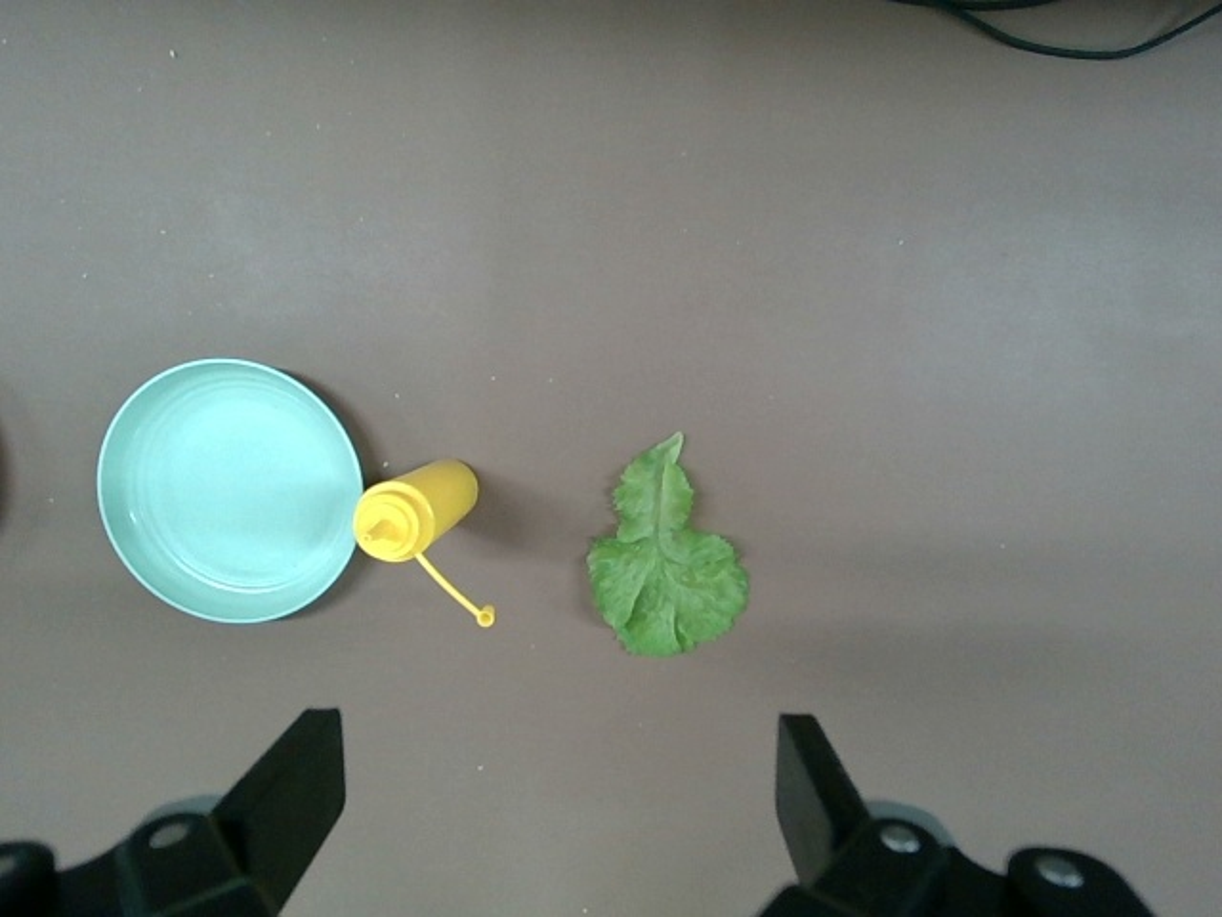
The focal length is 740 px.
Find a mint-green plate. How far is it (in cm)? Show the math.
Location: (230, 488)
Edges: (211, 619), (245, 361)
Span in the image = √((245 − 211)² + (619 − 361)²) = 260 px
Actual span ≈ 19.6 cm
Depth = focal length × actual span ÷ span in the image = 740 × 19.6 ÷ 260 = 55.8 cm
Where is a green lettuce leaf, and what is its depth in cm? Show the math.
Location: (665, 566)
Edges: (619, 478), (696, 644)
Span in the image = √((696 − 619)² + (644 − 478)²) = 183 px
Actual span ≈ 14.4 cm
Depth = focal length × actual span ÷ span in the image = 740 × 14.4 ÷ 183 = 58.2 cm
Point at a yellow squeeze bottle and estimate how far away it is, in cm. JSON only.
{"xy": [422, 514], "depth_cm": 42.5}
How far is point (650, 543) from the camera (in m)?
0.557
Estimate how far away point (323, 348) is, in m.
0.554
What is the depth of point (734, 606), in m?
0.568
